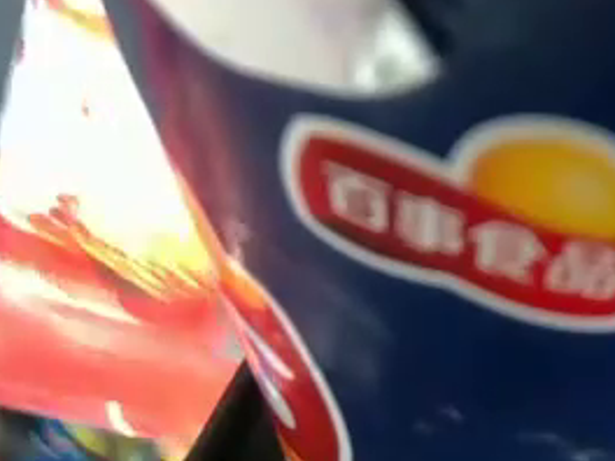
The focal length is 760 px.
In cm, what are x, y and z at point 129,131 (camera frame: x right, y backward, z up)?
(-6.0, -28.6, 3.4)

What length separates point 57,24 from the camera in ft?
0.87

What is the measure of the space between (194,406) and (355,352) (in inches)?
12.79

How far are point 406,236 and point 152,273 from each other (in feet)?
0.95

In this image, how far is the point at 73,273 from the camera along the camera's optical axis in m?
0.33

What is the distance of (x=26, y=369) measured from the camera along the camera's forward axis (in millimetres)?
348

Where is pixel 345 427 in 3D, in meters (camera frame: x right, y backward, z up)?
(0.003, -0.060, -0.015)

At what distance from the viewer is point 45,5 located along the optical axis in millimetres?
264

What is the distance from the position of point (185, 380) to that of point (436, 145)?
334 millimetres

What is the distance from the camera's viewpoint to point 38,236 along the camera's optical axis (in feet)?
1.03

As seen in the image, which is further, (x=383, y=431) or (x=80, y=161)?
(x=80, y=161)

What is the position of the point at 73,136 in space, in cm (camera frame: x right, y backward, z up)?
(-7.9, -28.8, 3.2)

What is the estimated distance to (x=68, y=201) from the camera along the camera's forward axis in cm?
30.5

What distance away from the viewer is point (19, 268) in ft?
1.07

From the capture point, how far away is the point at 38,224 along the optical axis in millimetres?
312

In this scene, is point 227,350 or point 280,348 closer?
point 280,348

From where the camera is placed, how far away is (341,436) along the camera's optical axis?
61 mm

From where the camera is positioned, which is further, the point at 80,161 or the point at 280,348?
the point at 80,161

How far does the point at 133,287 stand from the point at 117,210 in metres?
0.04

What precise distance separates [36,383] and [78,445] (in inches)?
12.37

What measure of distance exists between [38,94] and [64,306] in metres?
0.10
